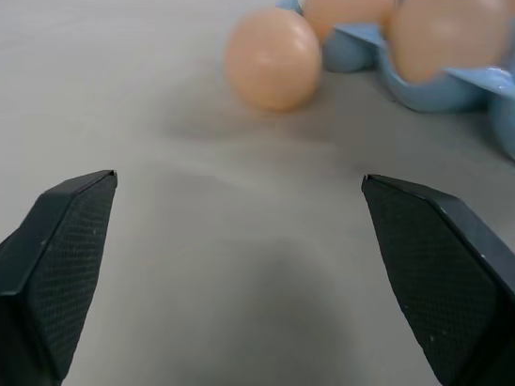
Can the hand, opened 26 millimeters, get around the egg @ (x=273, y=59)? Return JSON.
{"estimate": false}

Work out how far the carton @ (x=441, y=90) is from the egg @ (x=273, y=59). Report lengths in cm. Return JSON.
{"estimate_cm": 6.3}

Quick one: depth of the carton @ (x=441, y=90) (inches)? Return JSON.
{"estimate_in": 5.3}

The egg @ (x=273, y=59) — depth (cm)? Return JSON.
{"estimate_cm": 13.9}

